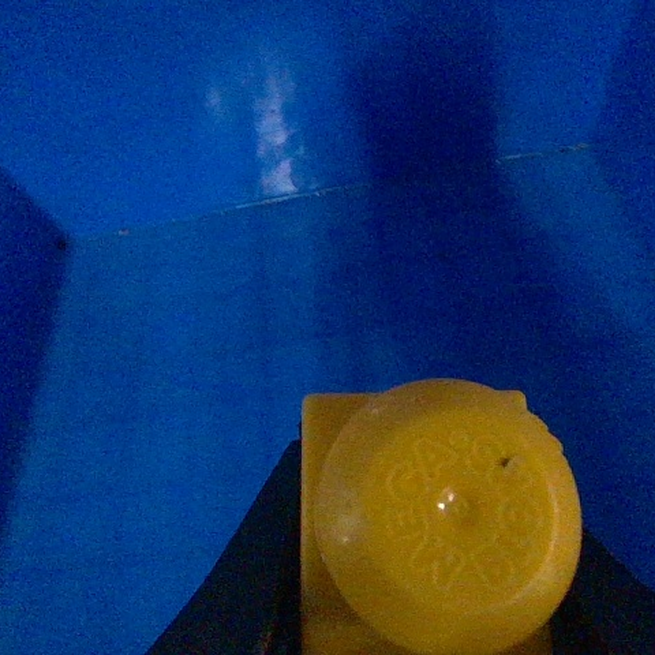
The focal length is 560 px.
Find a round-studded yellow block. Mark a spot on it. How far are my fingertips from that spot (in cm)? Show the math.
Where the fingertips would meet: pixel (396, 468), depth ≈ 10.0 cm
Round-studded yellow block: pixel (449, 515), depth ≈ 6.4 cm
Ahead = object depth - fingertip depth = 6.4 - 10.0 = -3.6 cm
Right of the fingertips ≈ 0.3 cm
Down from the fingertips ≈ -0.3 cm
Total distance = sqrt(ahead^2 + right^2 + down^2) = sqrt((-3.6)^2 + 0.3^2 + (-0.3)^2) = 3.6 cm
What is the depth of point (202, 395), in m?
0.266
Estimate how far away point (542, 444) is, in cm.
6.9
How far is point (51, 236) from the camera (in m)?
0.323
